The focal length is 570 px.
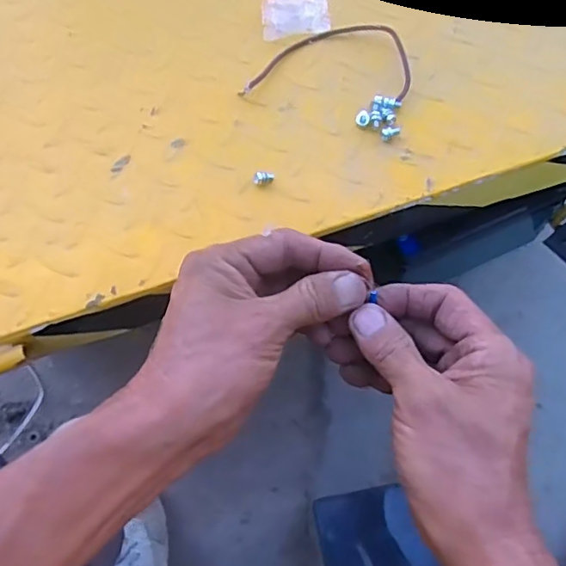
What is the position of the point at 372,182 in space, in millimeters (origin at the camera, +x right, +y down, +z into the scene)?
(58, -65, 368)

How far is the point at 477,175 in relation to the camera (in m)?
0.37

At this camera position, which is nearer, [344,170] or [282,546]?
[344,170]

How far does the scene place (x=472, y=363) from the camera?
0.28m

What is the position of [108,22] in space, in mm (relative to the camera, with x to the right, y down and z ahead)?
(-131, -195, 427)

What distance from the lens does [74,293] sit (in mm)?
352

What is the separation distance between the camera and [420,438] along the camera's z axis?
0.26 metres

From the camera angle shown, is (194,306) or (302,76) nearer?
(194,306)

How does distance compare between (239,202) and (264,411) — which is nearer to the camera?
(239,202)

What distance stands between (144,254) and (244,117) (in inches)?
4.68

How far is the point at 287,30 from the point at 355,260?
20.6cm

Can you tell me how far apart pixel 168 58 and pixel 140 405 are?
0.26 metres

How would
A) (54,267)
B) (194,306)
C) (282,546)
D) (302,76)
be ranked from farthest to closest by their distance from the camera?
(282,546) → (302,76) → (54,267) → (194,306)

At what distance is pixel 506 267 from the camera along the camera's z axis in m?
0.77

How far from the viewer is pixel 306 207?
365 mm

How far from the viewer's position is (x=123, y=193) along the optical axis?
0.38 metres

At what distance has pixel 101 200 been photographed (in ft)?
1.22

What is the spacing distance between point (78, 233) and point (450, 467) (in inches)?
10.31

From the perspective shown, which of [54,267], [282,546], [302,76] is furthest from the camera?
[282,546]

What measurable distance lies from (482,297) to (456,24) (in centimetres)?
44.6

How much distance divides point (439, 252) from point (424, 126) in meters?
0.11

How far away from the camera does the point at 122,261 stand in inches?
13.98

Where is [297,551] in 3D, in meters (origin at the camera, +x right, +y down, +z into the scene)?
(0.017, 0.325, 0.688)
